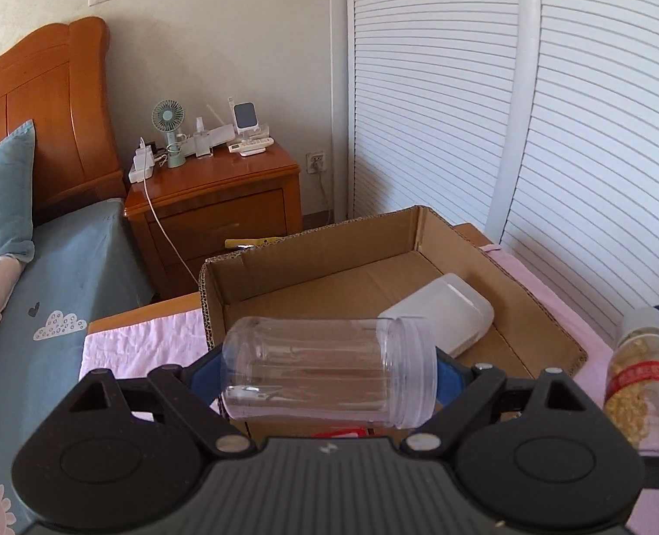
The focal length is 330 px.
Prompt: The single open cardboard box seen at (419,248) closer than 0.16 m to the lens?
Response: nope

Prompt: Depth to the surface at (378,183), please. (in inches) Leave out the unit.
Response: 44.5

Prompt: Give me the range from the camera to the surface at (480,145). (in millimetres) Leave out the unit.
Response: 636

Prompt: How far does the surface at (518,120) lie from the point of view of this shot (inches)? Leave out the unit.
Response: 19.1

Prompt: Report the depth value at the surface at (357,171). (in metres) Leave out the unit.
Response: 1.255

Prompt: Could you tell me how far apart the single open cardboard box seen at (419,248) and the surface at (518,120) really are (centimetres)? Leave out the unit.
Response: 36.2

